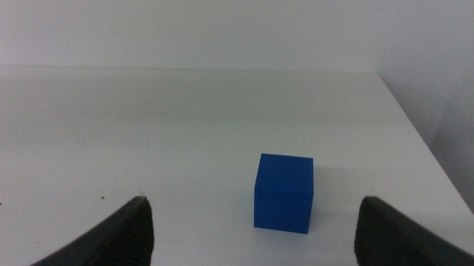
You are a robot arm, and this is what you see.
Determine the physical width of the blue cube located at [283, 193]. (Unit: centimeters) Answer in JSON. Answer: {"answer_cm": 4.9}
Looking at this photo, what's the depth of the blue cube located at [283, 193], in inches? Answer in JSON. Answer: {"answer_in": 10.9}
